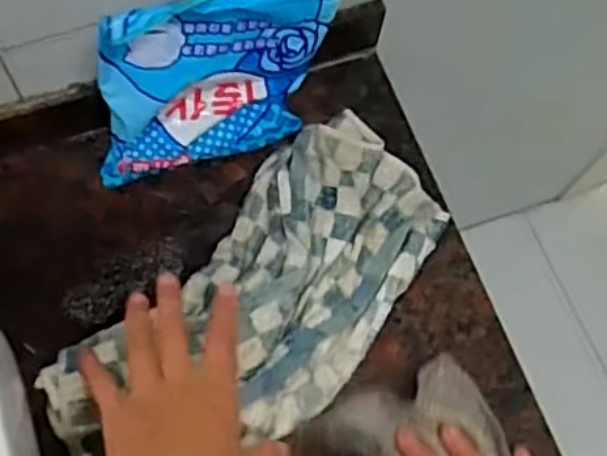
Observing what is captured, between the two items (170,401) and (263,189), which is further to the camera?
(263,189)

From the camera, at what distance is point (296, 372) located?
0.53m

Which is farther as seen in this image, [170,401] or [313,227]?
[313,227]

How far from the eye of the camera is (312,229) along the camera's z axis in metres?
0.57

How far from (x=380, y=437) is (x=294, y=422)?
0.06 metres

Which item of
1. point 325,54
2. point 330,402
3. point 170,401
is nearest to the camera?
point 170,401

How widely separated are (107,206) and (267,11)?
204mm

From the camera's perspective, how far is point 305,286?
547 mm

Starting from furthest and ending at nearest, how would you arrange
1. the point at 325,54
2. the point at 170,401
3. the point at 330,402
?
the point at 325,54
the point at 330,402
the point at 170,401

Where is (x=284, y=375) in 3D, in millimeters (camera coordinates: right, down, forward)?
(-14, 104, 528)

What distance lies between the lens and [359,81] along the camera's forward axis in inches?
25.36

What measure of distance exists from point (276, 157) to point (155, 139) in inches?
3.80

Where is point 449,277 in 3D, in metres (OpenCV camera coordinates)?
(0.107, 0.037, 0.579)

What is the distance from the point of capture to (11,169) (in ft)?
1.94

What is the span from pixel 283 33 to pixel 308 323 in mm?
205

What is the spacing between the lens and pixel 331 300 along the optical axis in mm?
550

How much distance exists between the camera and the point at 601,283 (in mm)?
1588

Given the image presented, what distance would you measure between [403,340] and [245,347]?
0.390 ft

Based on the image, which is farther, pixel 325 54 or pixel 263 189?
pixel 325 54

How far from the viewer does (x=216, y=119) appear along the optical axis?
56.5 centimetres

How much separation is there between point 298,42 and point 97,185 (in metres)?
0.20

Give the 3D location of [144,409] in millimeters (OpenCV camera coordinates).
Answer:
(-88, 101, 404)

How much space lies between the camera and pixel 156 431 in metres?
0.39
